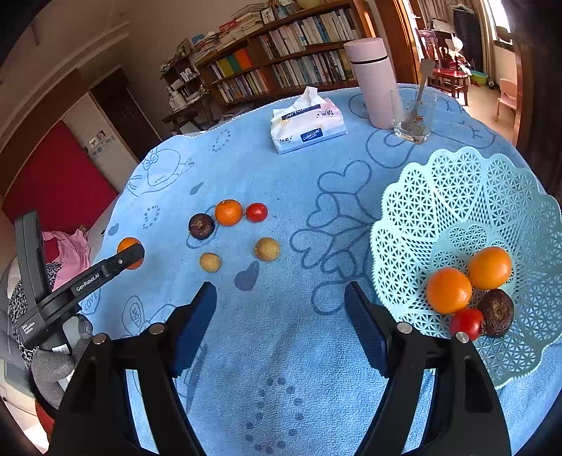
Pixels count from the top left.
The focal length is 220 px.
Looking at this photo, is the spoon at [413, 116] or the pale blue lattice basket at [457, 196] farther from where the picture was taken?
=> The spoon.
Using depth, how far is the spoon at [413, 116] from the dark wrinkled fruit at [201, 226]?
=> 35.1 cm.
I need to know: is the pink flask at [372, 82] nearer the camera than the spot at [171, 113] is?
=> Yes.
If I'm looking through this camera, how far away is the dark wrinkled fruit at [201, 226]?
=> 30.1 cm.
Checking: how far is the tissue pack at [307, 125] from my camera right now?
=> 32.6 cm.
